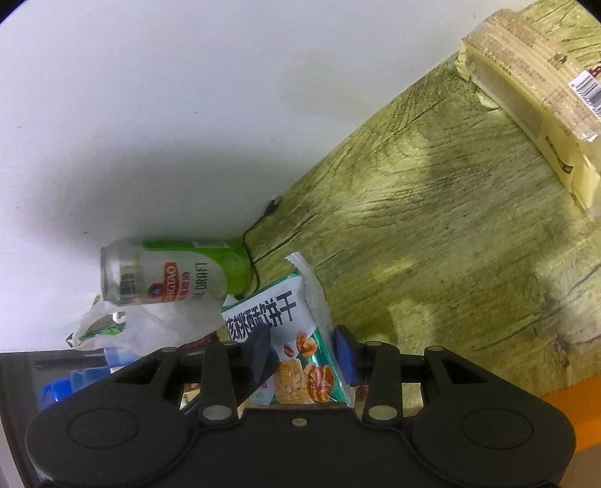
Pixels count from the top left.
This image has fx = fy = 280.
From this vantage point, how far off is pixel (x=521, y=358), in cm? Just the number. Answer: 12.4
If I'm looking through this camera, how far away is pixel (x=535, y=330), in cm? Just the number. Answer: 11.9
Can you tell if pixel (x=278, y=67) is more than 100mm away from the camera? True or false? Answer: true
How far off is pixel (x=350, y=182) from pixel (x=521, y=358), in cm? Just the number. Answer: 18.3
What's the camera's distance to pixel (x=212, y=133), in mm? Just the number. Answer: 170
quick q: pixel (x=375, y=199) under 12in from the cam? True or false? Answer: true
